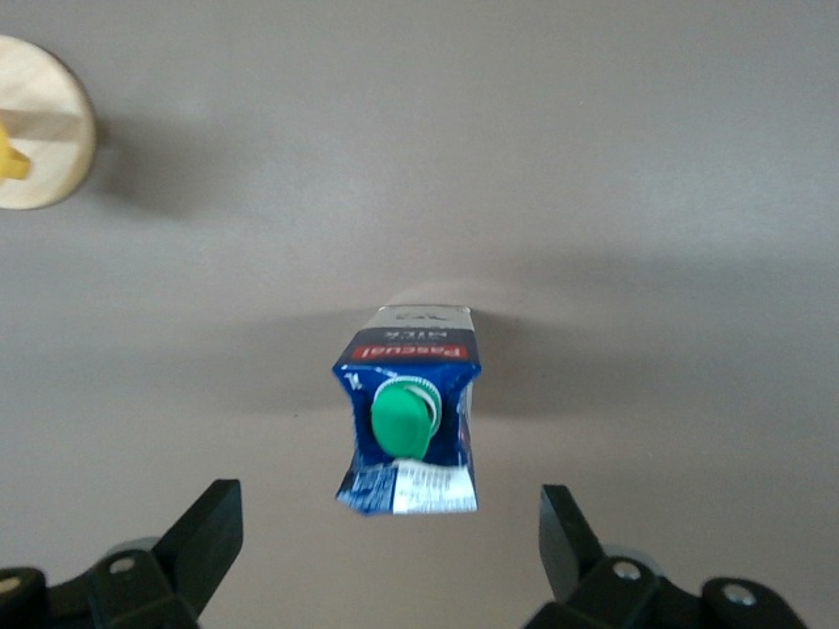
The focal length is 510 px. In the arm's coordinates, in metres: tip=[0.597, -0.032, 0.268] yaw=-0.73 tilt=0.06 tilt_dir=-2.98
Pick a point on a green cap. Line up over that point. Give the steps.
Green cap: at (407, 409)
Where the gripper would land: (406, 439)
Offset right in the image: about 0.001 m
Offset up in the image: about 0.013 m
Image right, in the arm's axes = (cos(yaw), sin(yaw)) = (cos(-0.73), sin(-0.73)) = (0.745, -0.667)
Image up, in the arm's axes = (-sin(yaw), cos(yaw)) = (0.667, 0.745)
Move = offset right * image right + offset up * image up = 0.001 * (0.745, -0.667) + 0.013 * (0.667, 0.745) = (0.009, 0.009) m
Target = tip + move = (0.597, -0.032) + (0.009, 0.009) = (0.606, -0.023) m
Length of the move = sqrt(0.009^2 + 0.009^2) = 0.013 m
Already lined up (within 0.02 m)? 0.013 < 0.02, so yes
